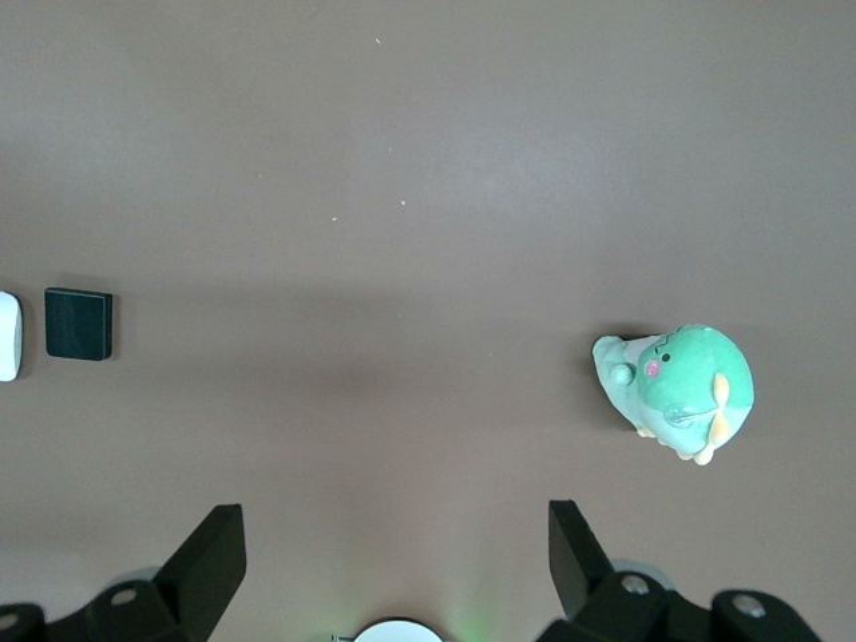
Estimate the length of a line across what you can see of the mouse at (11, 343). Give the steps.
Real size ~ 10.7 cm
Edge pixels: (11, 294), (11, 380)
Size in pixels = 380 - 294 = 86 px
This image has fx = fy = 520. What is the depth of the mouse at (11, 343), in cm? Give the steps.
Distance = focal length * real size / size in pixels = 520 * 10.7 / 86 = 64.7 cm
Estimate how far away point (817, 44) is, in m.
0.570
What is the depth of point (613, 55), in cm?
57.4
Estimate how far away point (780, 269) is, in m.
0.620
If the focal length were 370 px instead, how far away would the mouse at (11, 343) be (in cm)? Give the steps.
Distance = focal length * real size / size in pixels = 370 * 10.7 / 86 = 46.0 cm
